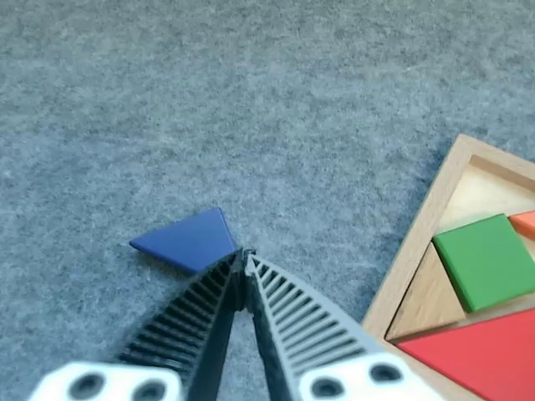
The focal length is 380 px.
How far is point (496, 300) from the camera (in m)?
0.16
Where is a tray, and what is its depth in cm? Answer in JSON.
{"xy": [415, 242], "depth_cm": 17.2}
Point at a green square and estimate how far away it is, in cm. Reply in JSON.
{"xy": [485, 261], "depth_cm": 16.4}
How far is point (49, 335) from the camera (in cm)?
17.6
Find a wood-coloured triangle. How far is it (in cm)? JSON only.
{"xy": [426, 297], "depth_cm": 16.2}
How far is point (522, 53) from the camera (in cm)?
22.4
